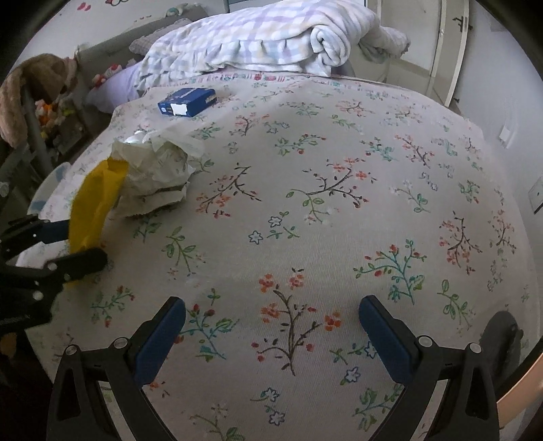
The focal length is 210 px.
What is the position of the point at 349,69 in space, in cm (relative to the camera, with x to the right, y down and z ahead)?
(14.2, -31.7, 27.6)

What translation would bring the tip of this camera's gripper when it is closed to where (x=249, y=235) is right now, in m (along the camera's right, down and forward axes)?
(-0.017, -0.039, 0.012)

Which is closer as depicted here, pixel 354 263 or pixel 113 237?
pixel 354 263

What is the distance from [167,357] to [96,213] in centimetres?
10.6

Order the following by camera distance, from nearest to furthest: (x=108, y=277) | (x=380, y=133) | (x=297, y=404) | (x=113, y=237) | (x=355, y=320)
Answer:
(x=297, y=404) → (x=355, y=320) → (x=108, y=277) → (x=113, y=237) → (x=380, y=133)

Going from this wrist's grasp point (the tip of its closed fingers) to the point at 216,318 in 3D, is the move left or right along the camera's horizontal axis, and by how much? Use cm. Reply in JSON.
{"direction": "left", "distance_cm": 3.5}

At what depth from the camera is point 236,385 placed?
0.308 ft

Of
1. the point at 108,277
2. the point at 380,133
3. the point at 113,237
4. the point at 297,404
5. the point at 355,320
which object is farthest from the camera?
the point at 380,133

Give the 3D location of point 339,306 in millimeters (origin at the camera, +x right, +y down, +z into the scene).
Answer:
(39, 39, 113)

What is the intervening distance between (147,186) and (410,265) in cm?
19.9

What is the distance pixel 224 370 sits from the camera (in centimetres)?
9.8

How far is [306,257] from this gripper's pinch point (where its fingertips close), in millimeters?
32

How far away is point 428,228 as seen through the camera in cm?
13.2

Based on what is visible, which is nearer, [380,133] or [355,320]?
[355,320]

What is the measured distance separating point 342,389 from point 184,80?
1.928ft

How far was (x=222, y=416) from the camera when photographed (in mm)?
84

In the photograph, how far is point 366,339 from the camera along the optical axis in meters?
0.10

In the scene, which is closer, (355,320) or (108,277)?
(355,320)

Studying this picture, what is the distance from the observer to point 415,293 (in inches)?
4.33

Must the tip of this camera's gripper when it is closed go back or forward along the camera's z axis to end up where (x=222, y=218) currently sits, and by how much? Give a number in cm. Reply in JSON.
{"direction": "forward", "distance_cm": 2.0}

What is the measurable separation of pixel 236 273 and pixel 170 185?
8.8 centimetres

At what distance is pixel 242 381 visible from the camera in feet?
0.31

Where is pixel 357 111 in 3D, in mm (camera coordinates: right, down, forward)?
(112, -170, 227)

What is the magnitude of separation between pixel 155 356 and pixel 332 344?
0.09m

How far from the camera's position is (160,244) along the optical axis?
14.3 centimetres

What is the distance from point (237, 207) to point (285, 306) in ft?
0.26

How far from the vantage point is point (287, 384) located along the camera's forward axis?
9.3 centimetres
